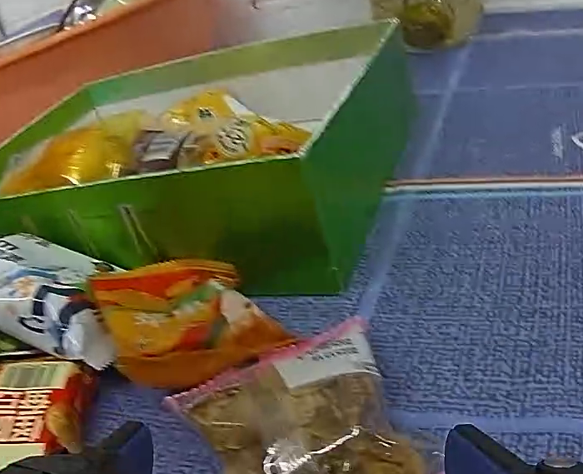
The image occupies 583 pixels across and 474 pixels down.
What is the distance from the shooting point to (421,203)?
1.050ft

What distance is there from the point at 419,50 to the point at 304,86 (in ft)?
0.573

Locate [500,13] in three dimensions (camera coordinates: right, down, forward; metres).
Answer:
(0.227, -0.247, 0.624)

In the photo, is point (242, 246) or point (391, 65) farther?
point (391, 65)

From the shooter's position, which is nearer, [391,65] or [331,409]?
[331,409]

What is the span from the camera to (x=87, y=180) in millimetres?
317

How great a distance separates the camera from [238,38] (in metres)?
0.761

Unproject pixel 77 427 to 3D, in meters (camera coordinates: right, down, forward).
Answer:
(-0.086, 0.075, 0.230)

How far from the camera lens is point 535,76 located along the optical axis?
437 mm

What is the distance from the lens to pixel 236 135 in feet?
1.247

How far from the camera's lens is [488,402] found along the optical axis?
0.199 m

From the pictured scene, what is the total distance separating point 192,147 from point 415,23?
0.986 ft

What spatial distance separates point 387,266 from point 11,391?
0.175 metres

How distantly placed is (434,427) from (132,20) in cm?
48.7

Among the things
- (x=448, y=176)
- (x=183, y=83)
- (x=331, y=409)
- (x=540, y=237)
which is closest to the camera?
(x=331, y=409)

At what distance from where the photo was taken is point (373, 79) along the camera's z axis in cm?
32.4

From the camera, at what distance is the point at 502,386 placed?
0.203 meters

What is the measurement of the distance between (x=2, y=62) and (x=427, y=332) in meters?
0.500

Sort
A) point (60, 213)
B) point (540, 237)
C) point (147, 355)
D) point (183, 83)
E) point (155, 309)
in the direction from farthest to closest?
point (183, 83) → point (60, 213) → point (540, 237) → point (155, 309) → point (147, 355)

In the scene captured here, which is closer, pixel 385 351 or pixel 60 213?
pixel 385 351

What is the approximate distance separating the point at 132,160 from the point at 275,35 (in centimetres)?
45.9

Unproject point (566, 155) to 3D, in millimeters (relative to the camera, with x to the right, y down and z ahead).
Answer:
(154, -48, 324)

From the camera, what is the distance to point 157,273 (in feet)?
0.851
